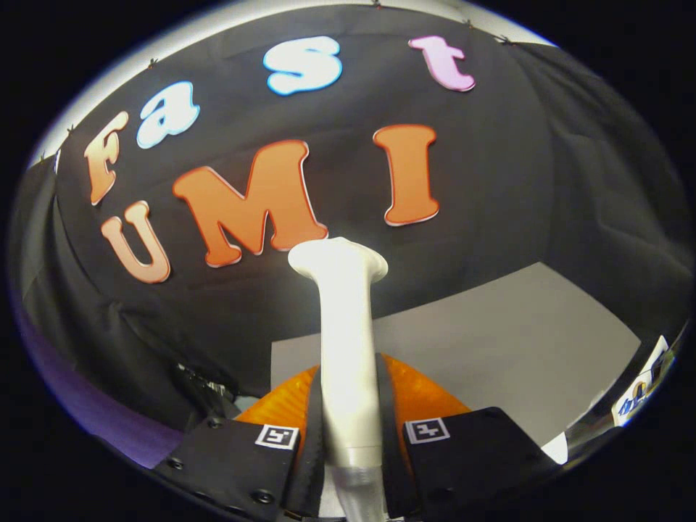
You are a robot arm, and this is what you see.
distance from camera to the white garment steamer seen at (346, 341)? I need it in cm. A rough figure will do. Just the number.
12
distance camera the grey tabletop seen at (505, 341)
I need it in cm. A rough figure will do. Just the number.
26
Pick the farther one: the point at (475, 133) or the black cloth wall seen at (534, 181).
black cloth wall seen at (534, 181)
Please report the distance between the lens and the point at (525, 310). I need it in cm. A rough figure will do. Just the number.
30
what depth is the point at (539, 244) at
I need it in cm. A rough figure will do. Just the number.
72
